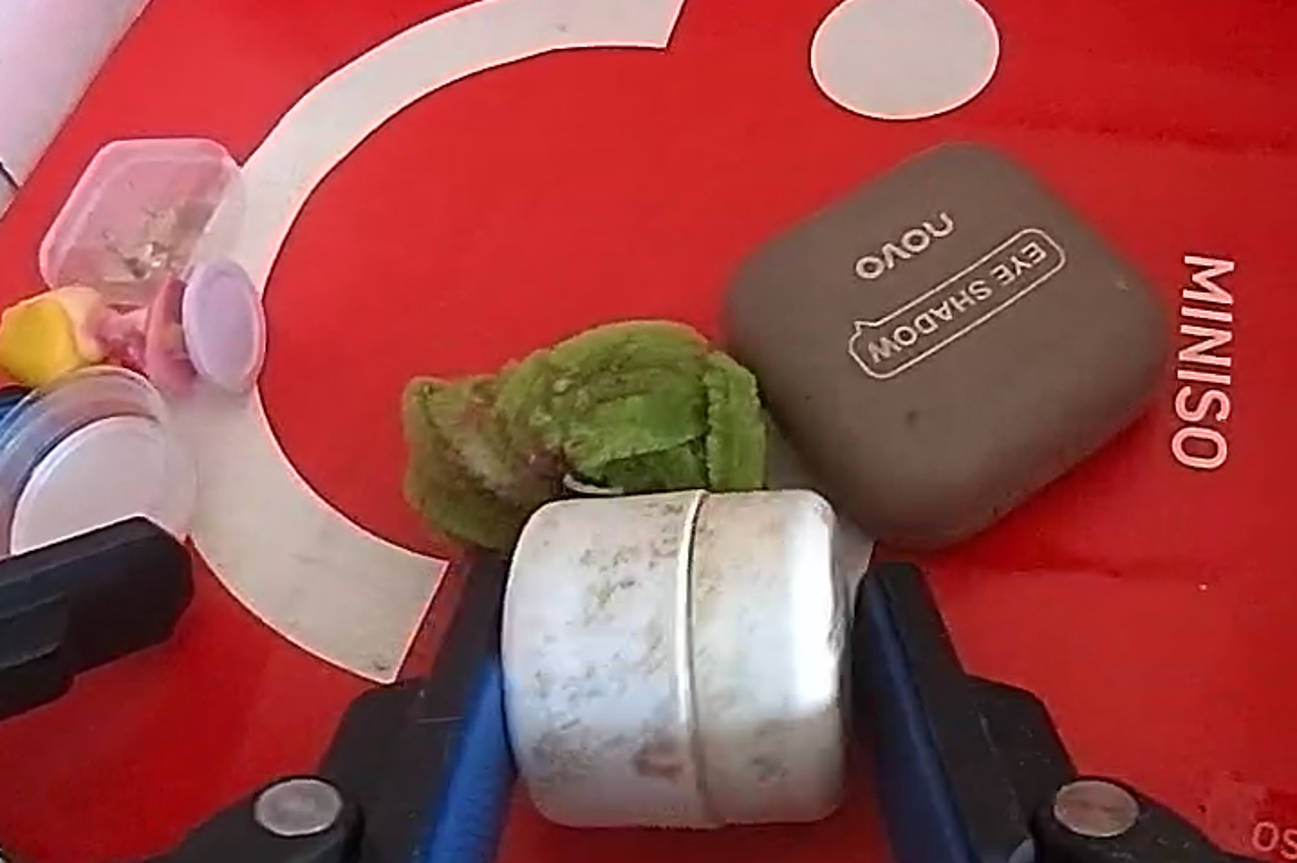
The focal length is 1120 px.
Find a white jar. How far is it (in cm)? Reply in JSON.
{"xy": [671, 629], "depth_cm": 10.0}
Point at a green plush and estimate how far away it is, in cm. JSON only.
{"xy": [620, 408], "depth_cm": 12.5}
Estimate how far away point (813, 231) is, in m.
0.15
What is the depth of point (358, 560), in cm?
14.8
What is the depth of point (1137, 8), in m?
0.18
